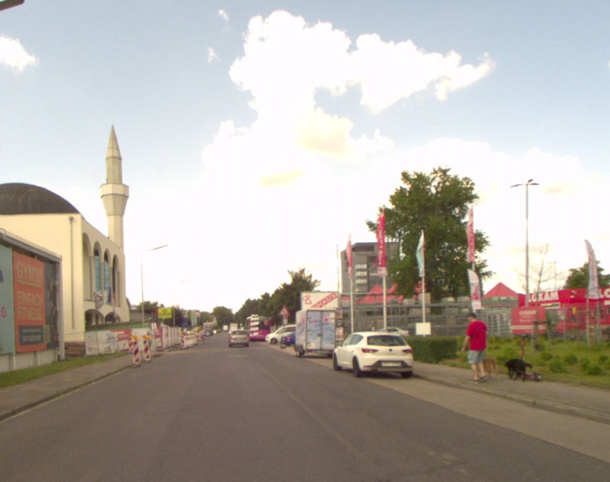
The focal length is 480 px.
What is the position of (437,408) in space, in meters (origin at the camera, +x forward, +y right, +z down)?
(10.26, 2.71, 3.54)

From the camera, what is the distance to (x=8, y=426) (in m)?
8.14

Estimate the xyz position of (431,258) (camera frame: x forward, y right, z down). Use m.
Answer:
(61.98, 14.57, 2.45)

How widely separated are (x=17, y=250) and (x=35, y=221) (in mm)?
13043

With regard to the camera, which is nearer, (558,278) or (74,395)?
(74,395)

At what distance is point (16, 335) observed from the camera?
82.8 ft

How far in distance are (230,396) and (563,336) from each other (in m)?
26.4

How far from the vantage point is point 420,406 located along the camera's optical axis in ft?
34.0

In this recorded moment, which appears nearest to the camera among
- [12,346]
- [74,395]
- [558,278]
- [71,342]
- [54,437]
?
[54,437]

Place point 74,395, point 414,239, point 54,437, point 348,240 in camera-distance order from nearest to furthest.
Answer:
1. point 54,437
2. point 74,395
3. point 348,240
4. point 414,239

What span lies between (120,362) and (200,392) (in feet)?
49.2

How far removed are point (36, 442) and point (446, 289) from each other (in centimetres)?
6776

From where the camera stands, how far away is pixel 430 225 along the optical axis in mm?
66240

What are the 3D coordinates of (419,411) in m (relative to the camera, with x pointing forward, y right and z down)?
(9.62, 2.20, 3.40)

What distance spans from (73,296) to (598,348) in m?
35.7

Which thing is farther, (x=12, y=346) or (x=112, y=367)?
(x=12, y=346)

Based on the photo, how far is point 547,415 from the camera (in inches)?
375

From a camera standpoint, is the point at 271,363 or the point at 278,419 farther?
the point at 271,363

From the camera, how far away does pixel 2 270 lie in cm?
2393

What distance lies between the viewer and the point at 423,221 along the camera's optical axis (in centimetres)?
6651

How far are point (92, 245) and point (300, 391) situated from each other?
37137 millimetres

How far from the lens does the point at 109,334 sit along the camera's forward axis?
33835mm

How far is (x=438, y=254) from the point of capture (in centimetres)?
7045
